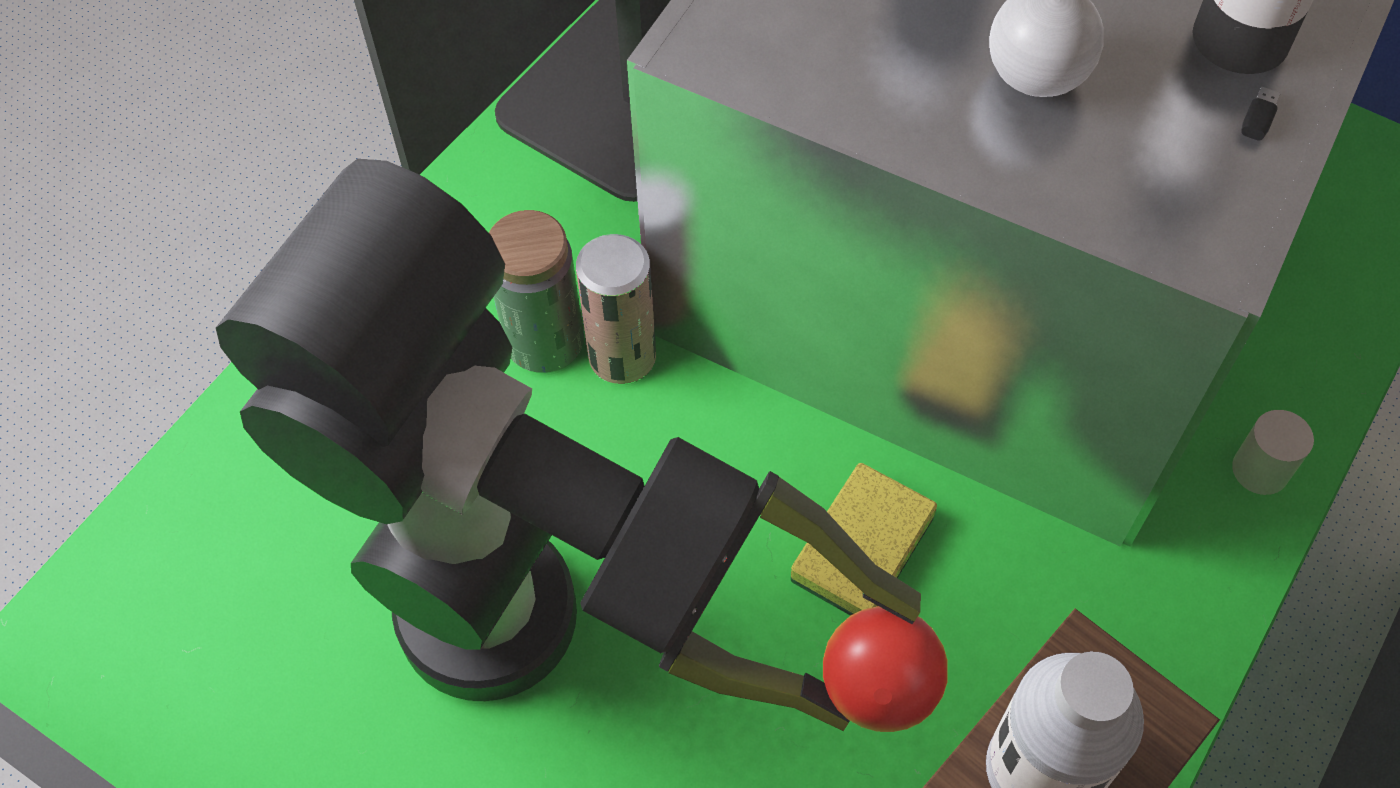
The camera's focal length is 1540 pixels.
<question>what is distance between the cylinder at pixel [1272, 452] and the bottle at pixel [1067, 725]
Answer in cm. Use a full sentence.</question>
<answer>The distance of the cylinder at pixel [1272, 452] from the bottle at pixel [1067, 725] is about 53.2 centimetres.</answer>
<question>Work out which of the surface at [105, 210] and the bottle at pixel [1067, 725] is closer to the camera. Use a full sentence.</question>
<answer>Comparing the surface at [105, 210] and the bottle at pixel [1067, 725], the smaller distance from the camera belongs to the bottle at pixel [1067, 725].</answer>
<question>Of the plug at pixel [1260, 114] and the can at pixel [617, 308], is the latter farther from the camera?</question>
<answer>yes</answer>
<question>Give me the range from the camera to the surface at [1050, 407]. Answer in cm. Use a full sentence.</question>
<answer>In camera coordinates, the surface at [1050, 407] has a depth of 102.6 centimetres.</answer>
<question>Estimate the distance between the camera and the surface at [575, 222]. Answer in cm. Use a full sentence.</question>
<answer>Seen from the camera, the surface at [575, 222] lies at a depth of 127.9 centimetres.</answer>
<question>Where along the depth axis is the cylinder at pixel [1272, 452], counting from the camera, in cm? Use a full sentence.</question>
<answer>The cylinder at pixel [1272, 452] lies at roughly 110.3 centimetres from the camera.</answer>
